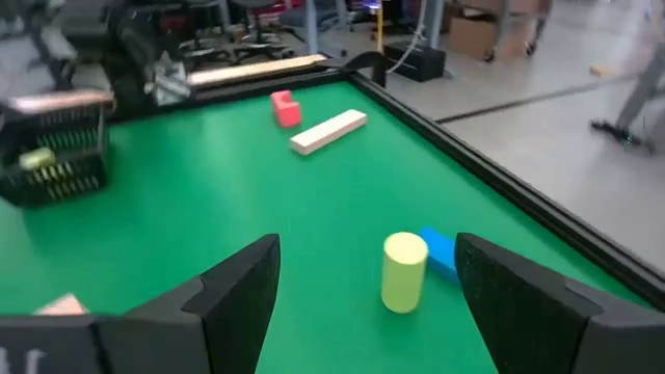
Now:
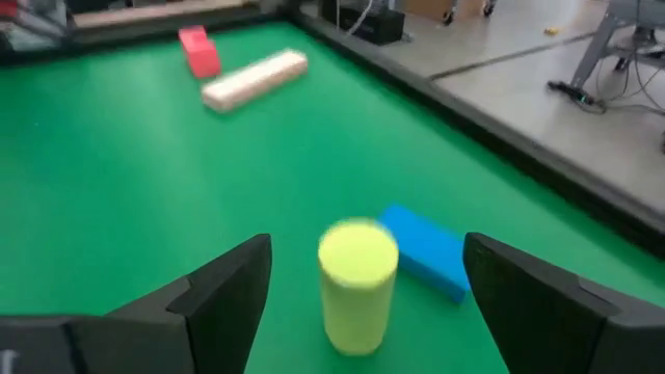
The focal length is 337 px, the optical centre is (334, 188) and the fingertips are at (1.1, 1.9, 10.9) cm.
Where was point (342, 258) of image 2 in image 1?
[396, 249]
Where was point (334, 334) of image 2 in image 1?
[385, 296]
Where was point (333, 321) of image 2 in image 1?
[386, 287]
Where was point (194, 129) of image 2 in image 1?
[286, 166]
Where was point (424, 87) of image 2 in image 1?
[456, 142]
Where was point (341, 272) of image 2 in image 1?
[395, 257]
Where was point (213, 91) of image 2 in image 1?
[298, 139]
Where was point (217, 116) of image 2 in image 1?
[300, 157]
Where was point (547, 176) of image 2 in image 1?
[552, 223]
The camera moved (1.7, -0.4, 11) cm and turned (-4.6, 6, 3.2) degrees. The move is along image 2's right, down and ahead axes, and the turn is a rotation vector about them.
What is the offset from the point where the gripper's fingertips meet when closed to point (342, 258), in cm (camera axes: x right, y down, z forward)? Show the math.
In image 1: (396, 249)
Lens distortion: small
Corrected for the turn = (396, 249) rotated by (4.6, -6, -3.2) degrees = (362, 218)
Disparity in y = 218 - 258 = -40 px
Pixels from centre = 218 - 188 = 30 px
Depth = (focal length * move down - pixels from centre * move ahead) / disparity = (337 * (-0.4) - 30 * 11) / (-40) = (-134.8 - 330) / (-40) = -464.8 / (-40) = 11.6 cm
Right of the camera = (x - centre x) * depth / focal length = (342 - 334) * 11.6 / 337 = 0.3 cm
Down from the camera = (y - centre y) * depth / focal length = (258 - 188) * 11.6 / 337 = 2.4 cm
Offset = (right, down, depth) - fingertips = (0.3, 2.4, 11.6) - (1.1, 1.9, 10.9) = (-0.8, 0.5, 0.7) cm
Between the fingers? yes
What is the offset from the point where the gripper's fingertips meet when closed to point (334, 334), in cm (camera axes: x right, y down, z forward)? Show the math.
In image 1: (385, 296)
Lens distortion: small
Corrected for the turn = (385, 296) rotated by (4.6, -6, -3.2) degrees = (354, 264)
Disparity in y = 264 - 334 = -70 px
Pixels from centre = 264 - 188 = 76 px
Depth = (focal length * move down - pixels from centre * move ahead) / disparity = (337 * (-0.4) - 76 * 11) / (-70) = (-134.8 - 836) / (-70) = -970.8 / (-70) = 13.9 cm
Right of the camera = (x - centre x) * depth / focal length = (334 - 334) * 13.9 / 337 = 0.0 cm
Down from the camera = (y - centre y) * depth / focal length = (334 - 188) * 13.9 / 337 = 6.0 cm
Offset = (right, down, depth) - fingertips = (0.0, 6.0, 13.9) - (1.1, 1.9, 10.9) = (-1.1, 4.1, 3.0) cm
Between the fingers? no
